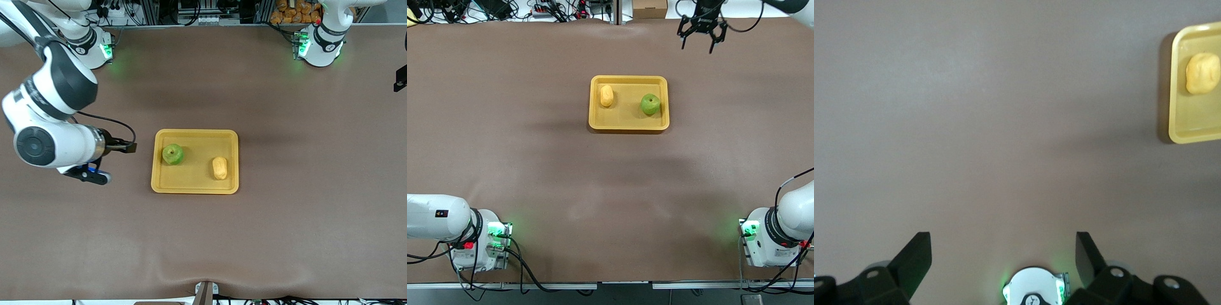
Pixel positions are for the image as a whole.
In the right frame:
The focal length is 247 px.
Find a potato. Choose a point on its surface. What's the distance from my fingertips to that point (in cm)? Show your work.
Where the fingertips would meet: pixel (1003, 248), depth ≈ 16.4 cm
Potato: pixel (1202, 71), depth ≈ 54.0 cm
Ahead = object depth − fingertip depth = 54.0 − 16.4 = 37.6 cm
Right of the fingertips ≈ 41.6 cm
Down from the fingertips ≈ -24.7 cm
Total distance = √(ahead² + right² + down²) = √(37.6² + 41.6² + (-24.7)²) = 61.3 cm
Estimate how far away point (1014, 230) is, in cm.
69.6
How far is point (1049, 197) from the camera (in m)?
0.666
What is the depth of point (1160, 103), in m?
0.594
